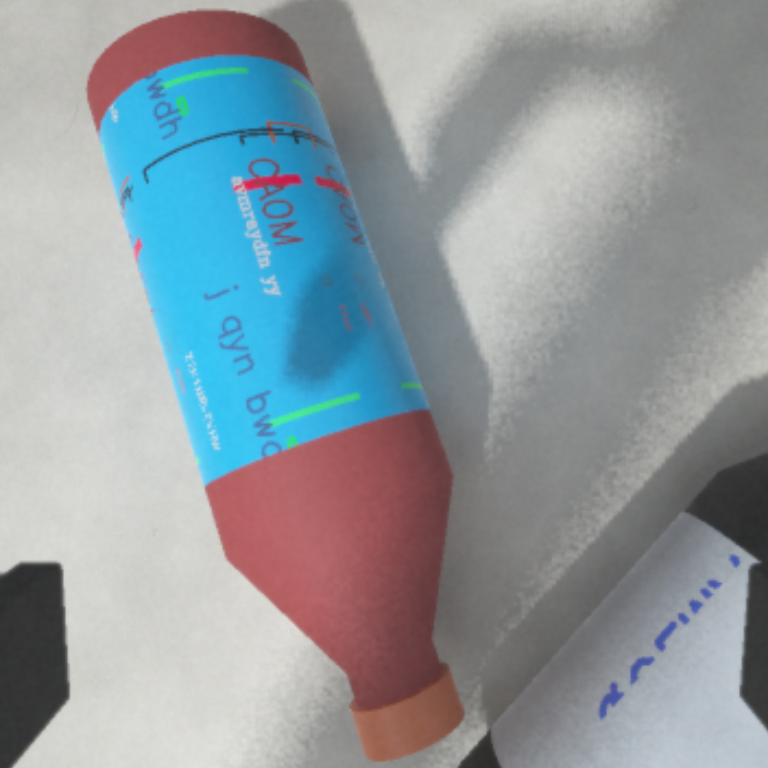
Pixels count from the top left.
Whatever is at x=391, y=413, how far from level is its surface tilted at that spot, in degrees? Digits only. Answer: 51
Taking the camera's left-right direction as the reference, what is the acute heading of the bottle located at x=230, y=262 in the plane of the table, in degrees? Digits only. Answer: 71
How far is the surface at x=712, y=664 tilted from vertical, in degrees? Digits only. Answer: 71
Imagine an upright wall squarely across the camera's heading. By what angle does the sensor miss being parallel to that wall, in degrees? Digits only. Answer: 79
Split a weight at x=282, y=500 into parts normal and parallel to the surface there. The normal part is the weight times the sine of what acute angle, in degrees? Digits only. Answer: 82
